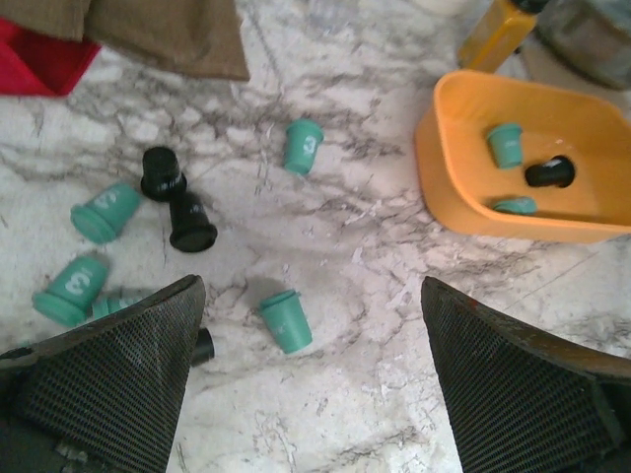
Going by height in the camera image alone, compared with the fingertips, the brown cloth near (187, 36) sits higher.
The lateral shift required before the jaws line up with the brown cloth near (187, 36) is 11.5 cm to the left.
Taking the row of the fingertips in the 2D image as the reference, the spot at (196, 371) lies below it.
